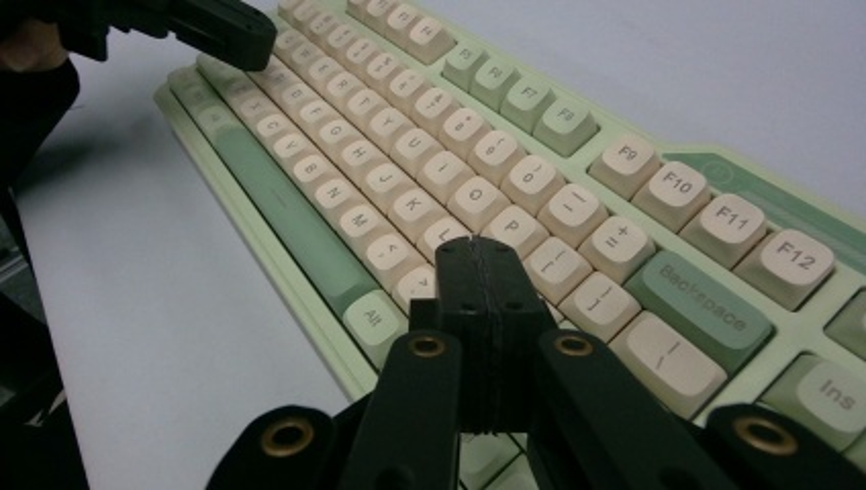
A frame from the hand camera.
Checking: how far is the green space bar at pixel <335, 270> from my camera right now? I need it in inches. A rough figure will do.

Its depth is about 6 inches.

Determine whether the green space bar at pixel <335, 270> is narrower than 0.3 inches.

Nope

